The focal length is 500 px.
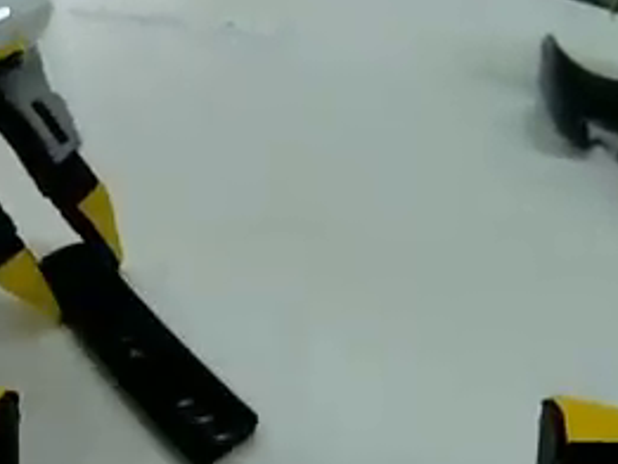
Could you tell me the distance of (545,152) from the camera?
0.415 meters

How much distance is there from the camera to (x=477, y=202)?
1.164ft

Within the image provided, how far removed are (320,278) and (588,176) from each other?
0.272m

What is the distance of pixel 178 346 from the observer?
23.3 centimetres

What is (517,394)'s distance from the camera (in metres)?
0.239

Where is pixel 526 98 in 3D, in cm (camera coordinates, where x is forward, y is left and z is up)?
(49.3, -24.0, 13.8)

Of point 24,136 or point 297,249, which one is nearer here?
point 24,136

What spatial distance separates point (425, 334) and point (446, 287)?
0.130ft

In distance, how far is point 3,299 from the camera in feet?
0.817

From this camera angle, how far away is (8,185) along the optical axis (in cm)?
31.9

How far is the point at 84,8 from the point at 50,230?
18.38 inches

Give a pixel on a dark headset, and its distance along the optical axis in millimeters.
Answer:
(607, 117), 427 millimeters

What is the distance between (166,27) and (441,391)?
0.517m

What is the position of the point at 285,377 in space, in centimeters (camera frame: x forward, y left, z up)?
(24.1, 1.1, -7.3)

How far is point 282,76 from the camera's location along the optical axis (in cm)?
47.7

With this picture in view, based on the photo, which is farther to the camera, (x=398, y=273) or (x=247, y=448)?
(x=398, y=273)

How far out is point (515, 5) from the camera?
0.780 m

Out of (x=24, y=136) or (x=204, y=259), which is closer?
(x=24, y=136)
